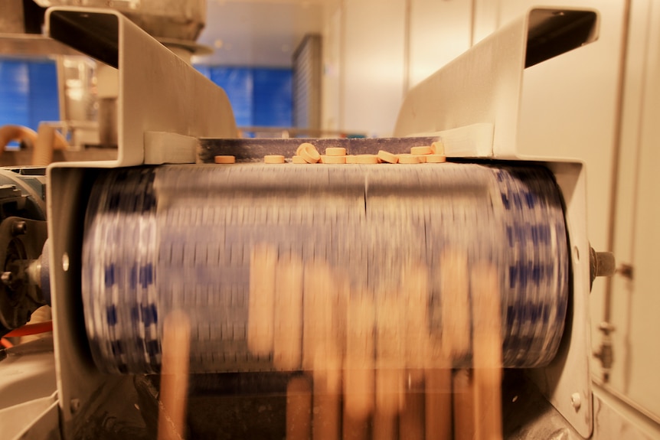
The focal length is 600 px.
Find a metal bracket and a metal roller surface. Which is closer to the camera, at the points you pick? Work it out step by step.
Metal bracket: pixel (492, 80), depth ≈ 60.3 cm
Metal roller surface: pixel (312, 225), depth ≈ 52.6 cm
Comparison: 52.6 < 60.3
Closer to the camera: metal roller surface
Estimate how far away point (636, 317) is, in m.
0.805
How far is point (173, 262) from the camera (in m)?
0.518
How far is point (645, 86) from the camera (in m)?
0.778
